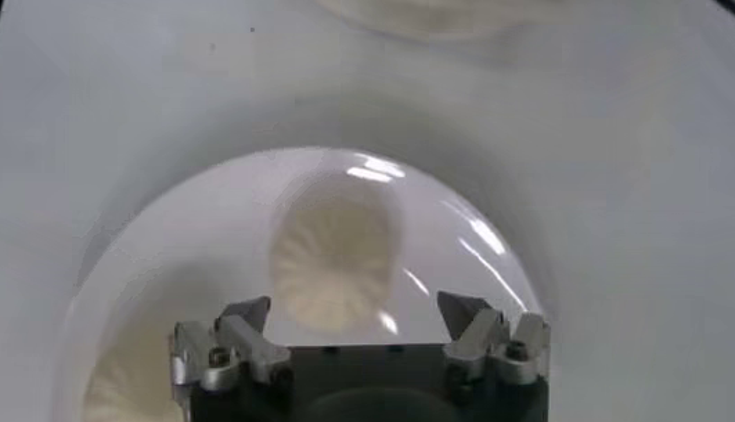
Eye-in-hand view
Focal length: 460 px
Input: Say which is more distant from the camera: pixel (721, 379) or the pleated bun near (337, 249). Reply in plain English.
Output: Between pixel (721, 379) and the pleated bun near (337, 249), the greater distance from the camera belongs to pixel (721, 379).
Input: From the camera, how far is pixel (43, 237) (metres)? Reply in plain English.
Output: Pixel (43, 237) is at a depth of 0.281 m.
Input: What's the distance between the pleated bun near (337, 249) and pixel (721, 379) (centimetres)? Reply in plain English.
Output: distance from the pleated bun near (337, 249) to pixel (721, 379) is roughly 32.2 cm
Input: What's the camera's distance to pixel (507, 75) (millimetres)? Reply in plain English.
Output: From where the picture was taken, pixel (507, 75) is about 345 mm away.
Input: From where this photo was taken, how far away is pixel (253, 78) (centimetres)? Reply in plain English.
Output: In camera coordinates, pixel (253, 78) has a depth of 31.1 cm.
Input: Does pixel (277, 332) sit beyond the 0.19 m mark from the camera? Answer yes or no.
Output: yes
